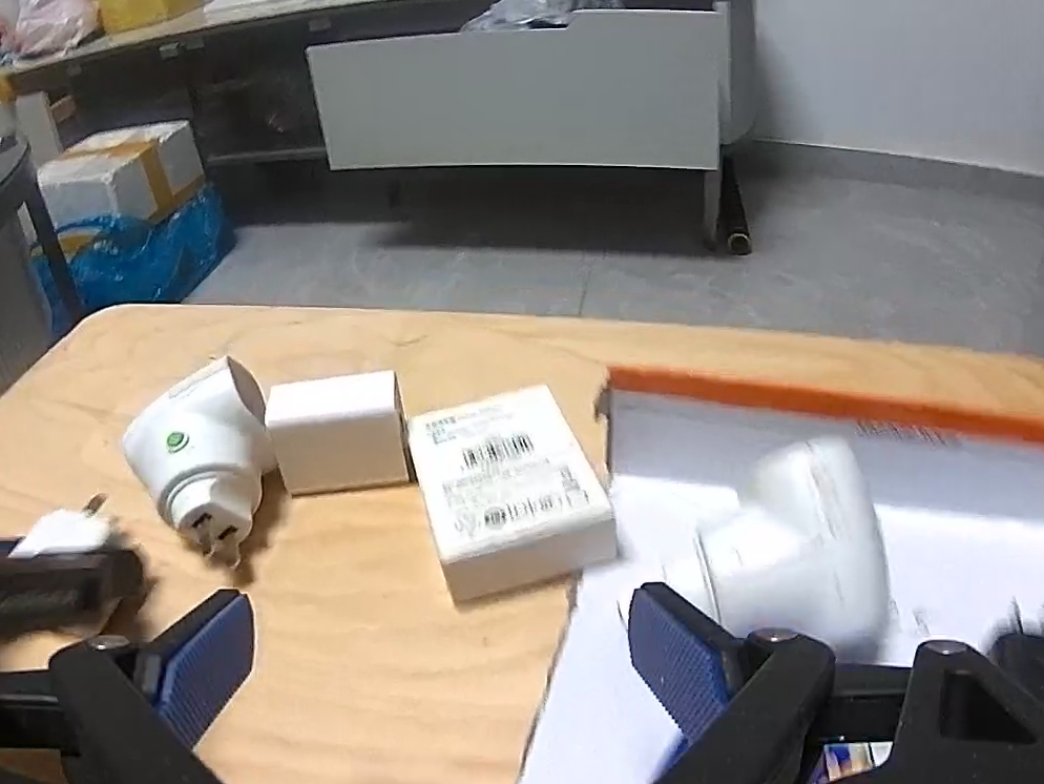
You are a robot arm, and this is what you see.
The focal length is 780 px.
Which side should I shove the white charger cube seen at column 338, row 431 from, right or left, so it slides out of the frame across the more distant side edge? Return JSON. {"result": "left"}
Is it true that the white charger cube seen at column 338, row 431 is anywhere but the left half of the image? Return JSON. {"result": "no"}
